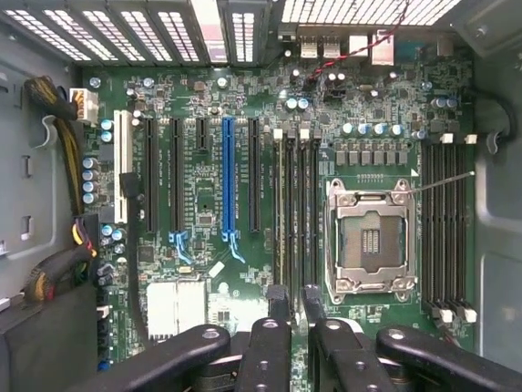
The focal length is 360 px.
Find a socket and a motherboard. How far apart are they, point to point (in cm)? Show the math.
Socket: at (371, 238), depth ≈ 29.4 cm
Motherboard: at (211, 182), depth ≈ 28.9 cm
Gap across the image ≈ 13.8 cm
Depth gap = 29.4 - 28.9 = 0.5 cm
Total distance = √(gap across the image² + depth gap²) = √(13.8² + 0.5²) = 13.8 cm
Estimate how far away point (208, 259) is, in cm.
28.8
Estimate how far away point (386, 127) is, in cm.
29.8
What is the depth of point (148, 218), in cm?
27.7
